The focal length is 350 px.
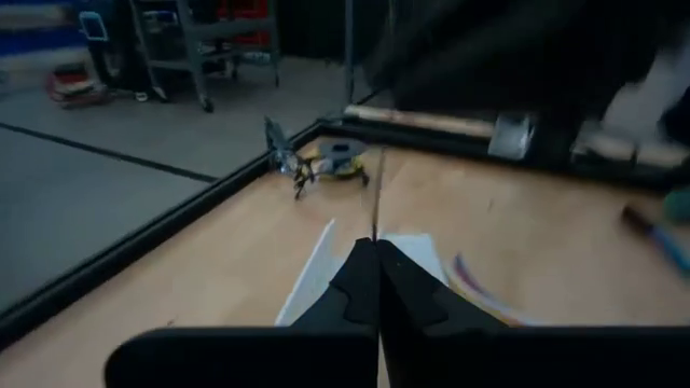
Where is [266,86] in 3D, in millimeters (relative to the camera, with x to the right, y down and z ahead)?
(-900, -1236, 3904)

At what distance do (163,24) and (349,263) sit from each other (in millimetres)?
3864

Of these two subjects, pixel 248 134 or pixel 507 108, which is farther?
pixel 248 134

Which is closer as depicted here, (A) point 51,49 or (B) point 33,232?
(B) point 33,232

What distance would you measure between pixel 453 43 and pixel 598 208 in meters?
0.395

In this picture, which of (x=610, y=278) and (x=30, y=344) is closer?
(x=30, y=344)

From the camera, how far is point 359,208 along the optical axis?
418mm

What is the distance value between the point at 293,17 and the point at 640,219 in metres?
4.832

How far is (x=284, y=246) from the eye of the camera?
0.357 meters

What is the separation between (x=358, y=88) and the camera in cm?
338.9

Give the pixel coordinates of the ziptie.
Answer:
[374, 205]

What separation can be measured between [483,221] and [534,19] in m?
0.307

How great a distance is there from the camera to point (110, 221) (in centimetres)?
170.1

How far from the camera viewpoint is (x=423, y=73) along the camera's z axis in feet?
0.400

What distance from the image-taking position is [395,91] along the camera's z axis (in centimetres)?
12.8

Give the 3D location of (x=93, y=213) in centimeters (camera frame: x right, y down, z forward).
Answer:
(-129.0, 8.6, 175.6)

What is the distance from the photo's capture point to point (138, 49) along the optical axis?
3287 mm

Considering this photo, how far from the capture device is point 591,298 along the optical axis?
297 mm
